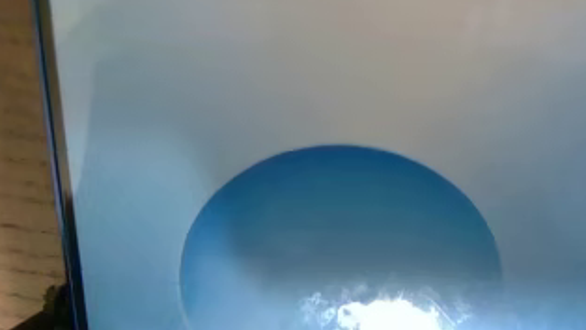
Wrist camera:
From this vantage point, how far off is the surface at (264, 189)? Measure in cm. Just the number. 7.7
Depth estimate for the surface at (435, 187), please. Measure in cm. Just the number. 7.5
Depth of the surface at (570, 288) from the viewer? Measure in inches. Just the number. 3.1
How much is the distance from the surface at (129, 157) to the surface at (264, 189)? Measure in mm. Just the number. 17
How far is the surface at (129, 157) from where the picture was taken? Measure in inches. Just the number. 3.1
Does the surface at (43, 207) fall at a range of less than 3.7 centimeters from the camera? No
